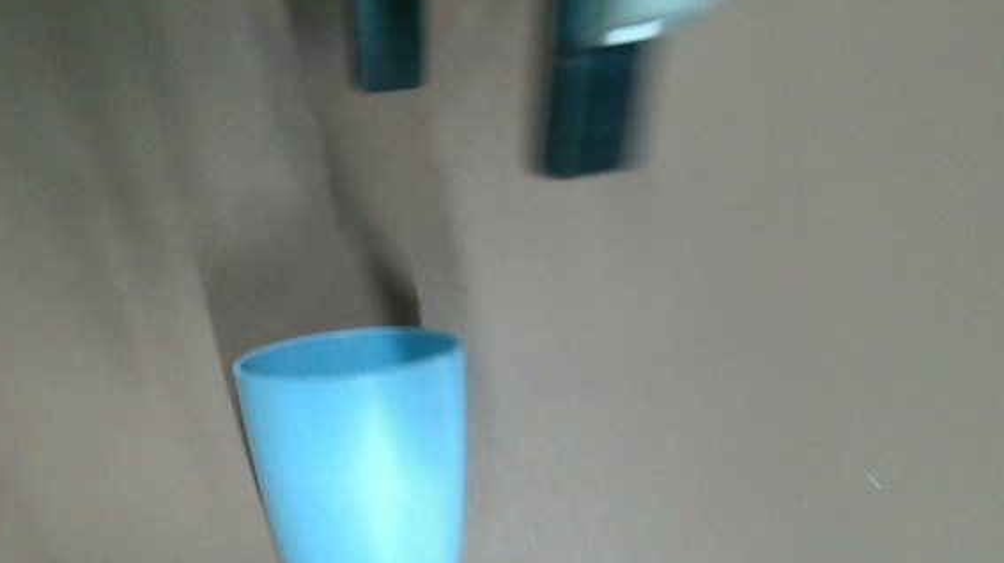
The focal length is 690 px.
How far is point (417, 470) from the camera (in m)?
0.229
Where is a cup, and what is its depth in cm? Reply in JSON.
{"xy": [355, 415], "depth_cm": 21.5}
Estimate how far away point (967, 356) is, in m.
0.315
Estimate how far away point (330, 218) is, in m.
0.263
